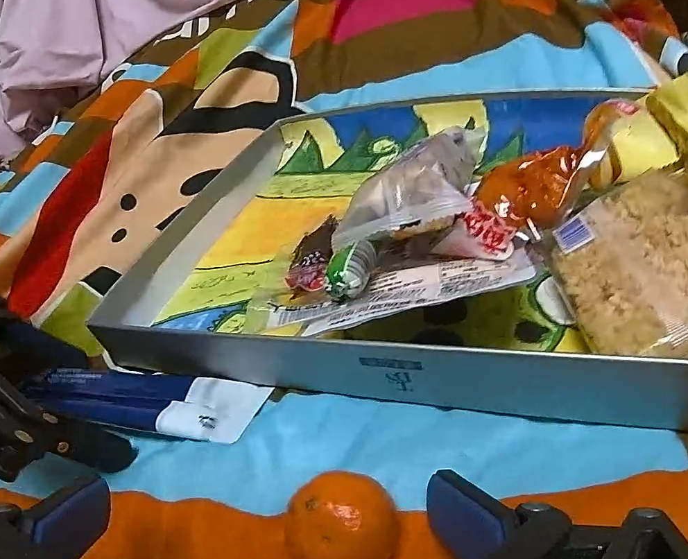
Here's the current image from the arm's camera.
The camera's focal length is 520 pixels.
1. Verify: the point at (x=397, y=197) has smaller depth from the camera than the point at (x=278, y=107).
Yes
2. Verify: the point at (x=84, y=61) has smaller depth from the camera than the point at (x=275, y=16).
No
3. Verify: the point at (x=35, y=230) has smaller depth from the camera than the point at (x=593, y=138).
No
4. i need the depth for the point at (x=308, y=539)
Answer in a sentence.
Its depth is about 0.134 meters.
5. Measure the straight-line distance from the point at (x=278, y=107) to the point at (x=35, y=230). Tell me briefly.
Around 0.239 meters, point to point.
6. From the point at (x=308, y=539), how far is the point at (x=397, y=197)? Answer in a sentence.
The distance is about 0.143 meters.
